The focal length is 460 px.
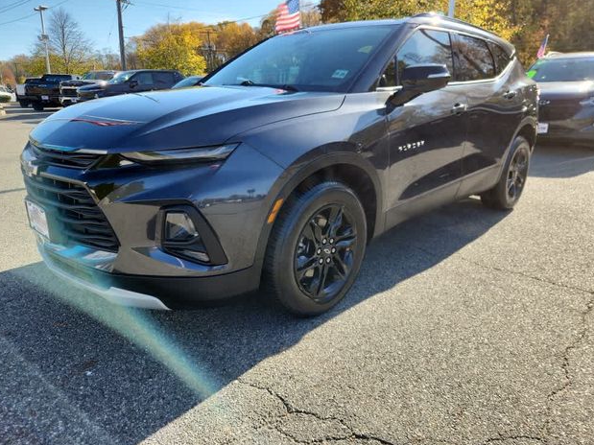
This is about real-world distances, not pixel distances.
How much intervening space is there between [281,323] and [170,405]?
2.77 ft

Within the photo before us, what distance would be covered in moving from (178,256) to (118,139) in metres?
0.61

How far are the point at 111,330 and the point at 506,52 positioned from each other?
4.36 m

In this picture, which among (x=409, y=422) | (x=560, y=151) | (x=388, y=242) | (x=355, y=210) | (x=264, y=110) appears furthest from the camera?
(x=560, y=151)

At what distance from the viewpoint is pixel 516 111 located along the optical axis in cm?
442

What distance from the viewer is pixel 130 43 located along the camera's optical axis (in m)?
58.6

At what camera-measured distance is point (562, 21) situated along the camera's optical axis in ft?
116

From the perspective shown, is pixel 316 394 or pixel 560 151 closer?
pixel 316 394

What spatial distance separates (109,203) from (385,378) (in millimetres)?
1549

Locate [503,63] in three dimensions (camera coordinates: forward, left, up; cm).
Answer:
(447, -201, 154)

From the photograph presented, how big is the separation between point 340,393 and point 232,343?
0.69 metres

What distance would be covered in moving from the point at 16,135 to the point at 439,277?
40.7 ft

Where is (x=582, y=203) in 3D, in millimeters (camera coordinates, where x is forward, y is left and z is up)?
(5177, -3224, 211)

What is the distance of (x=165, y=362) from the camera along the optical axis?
239cm

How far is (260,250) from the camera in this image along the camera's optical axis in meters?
2.33

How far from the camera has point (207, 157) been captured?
2122mm

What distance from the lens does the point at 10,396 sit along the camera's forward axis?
83.7 inches

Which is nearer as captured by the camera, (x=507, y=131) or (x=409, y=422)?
(x=409, y=422)

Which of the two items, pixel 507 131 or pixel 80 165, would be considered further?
pixel 507 131

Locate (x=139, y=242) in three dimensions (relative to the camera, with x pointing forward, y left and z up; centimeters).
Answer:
(212, 72, -9)

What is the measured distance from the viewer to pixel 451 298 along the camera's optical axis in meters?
3.06

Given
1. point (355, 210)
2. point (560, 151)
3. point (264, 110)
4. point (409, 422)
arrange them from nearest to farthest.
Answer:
point (409, 422)
point (264, 110)
point (355, 210)
point (560, 151)

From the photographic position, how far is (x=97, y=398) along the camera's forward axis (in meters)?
2.11
